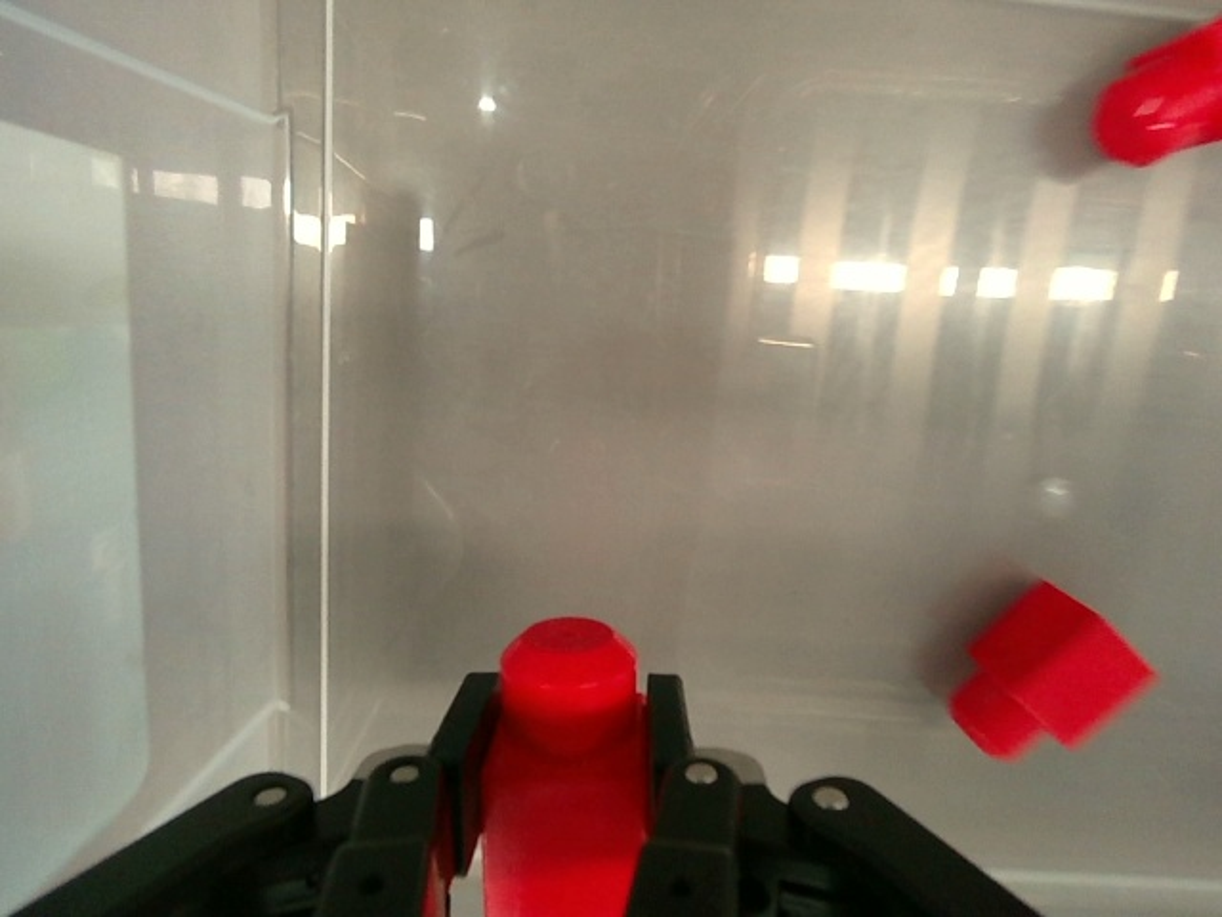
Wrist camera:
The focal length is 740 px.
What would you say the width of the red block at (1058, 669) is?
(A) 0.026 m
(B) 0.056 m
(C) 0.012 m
B
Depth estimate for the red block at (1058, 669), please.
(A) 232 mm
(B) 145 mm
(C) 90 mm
A
